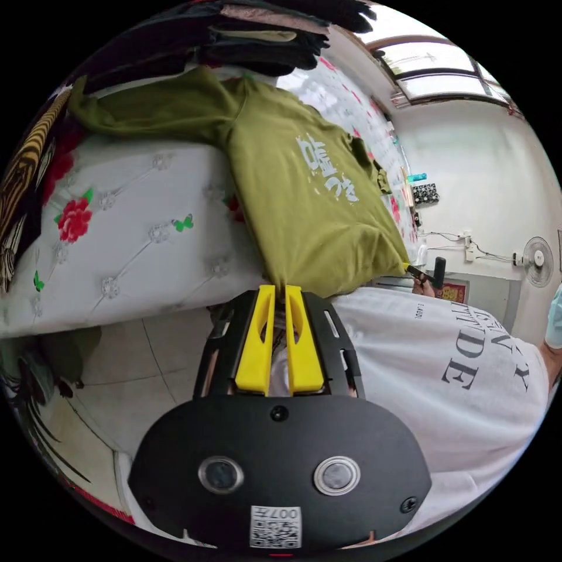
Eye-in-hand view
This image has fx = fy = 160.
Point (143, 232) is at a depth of 186 millimetres.
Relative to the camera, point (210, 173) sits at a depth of 239 millimetres.
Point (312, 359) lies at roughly 71 millimetres from the camera.
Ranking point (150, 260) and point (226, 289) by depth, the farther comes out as point (226, 289).
